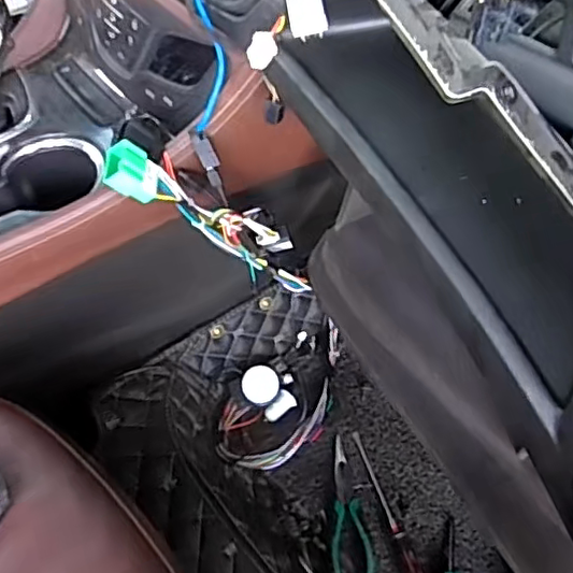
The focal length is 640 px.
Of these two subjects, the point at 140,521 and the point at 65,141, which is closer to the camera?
the point at 140,521

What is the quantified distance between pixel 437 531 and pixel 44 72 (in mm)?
703

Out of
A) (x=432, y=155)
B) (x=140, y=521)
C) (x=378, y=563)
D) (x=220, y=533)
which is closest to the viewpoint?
(x=432, y=155)

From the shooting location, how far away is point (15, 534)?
52.3 centimetres

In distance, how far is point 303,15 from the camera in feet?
1.284

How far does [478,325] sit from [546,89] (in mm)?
185

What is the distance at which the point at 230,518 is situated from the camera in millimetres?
719

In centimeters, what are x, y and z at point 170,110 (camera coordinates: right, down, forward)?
(-10.5, -16.2, 59.7)

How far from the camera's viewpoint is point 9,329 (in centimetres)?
75.1

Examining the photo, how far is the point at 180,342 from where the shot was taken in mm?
835

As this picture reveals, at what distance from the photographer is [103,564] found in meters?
0.512

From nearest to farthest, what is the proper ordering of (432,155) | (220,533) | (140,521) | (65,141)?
(432,155) → (140,521) → (65,141) → (220,533)

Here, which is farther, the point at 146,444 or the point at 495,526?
the point at 146,444

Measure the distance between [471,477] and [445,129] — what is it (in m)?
0.335

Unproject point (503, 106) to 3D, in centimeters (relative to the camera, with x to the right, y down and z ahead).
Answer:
(11.6, -9.6, 32.7)

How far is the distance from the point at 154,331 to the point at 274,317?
0.519 feet

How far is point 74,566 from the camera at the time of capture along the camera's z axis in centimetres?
51.0

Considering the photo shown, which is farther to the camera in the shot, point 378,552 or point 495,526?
point 378,552

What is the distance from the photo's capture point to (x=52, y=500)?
538 mm

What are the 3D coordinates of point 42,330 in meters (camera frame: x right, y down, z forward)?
(-0.275, 0.049, 0.774)

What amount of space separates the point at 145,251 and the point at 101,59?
0.262 metres

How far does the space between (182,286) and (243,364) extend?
0.445 ft

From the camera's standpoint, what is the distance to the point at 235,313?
33.91 inches
